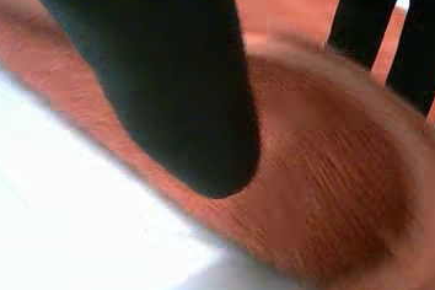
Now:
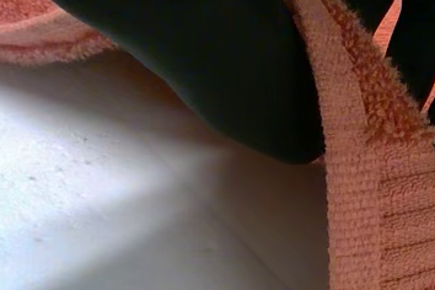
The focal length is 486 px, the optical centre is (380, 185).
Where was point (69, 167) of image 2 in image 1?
out of view
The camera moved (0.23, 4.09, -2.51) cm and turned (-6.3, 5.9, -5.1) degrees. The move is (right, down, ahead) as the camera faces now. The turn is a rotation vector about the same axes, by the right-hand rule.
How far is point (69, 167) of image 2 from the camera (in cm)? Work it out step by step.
Same point in image 1: out of view, so can't triangulate
Depth: about 12.8 cm
